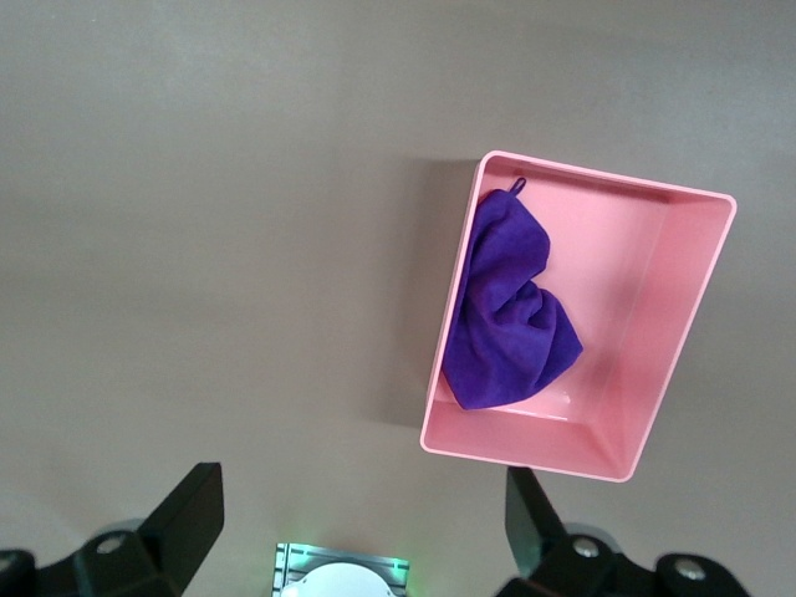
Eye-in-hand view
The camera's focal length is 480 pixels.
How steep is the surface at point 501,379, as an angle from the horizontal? 6°.
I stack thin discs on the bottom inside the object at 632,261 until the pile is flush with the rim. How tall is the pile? 3.9 inches.
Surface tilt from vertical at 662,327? 0°.
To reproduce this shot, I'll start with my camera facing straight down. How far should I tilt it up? 18°.
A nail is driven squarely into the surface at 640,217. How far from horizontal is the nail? 89°.
